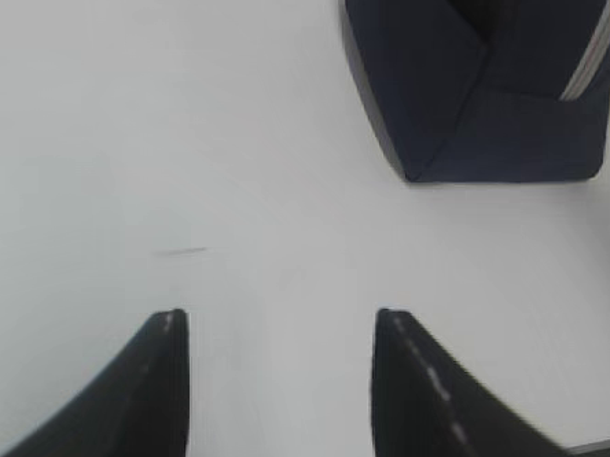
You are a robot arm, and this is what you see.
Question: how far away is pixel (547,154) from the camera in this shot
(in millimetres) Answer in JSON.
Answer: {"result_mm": 435}

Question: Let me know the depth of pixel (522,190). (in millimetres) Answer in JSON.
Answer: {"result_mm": 443}

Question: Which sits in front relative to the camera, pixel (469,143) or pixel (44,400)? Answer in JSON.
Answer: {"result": "pixel (44,400)"}

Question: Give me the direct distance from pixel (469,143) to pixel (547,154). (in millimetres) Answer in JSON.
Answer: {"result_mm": 54}

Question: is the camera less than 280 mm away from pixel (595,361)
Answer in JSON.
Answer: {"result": false}

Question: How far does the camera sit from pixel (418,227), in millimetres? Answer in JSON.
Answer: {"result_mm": 418}

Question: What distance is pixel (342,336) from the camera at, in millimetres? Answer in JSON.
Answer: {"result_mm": 372}

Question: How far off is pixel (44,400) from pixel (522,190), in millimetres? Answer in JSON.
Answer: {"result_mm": 309}

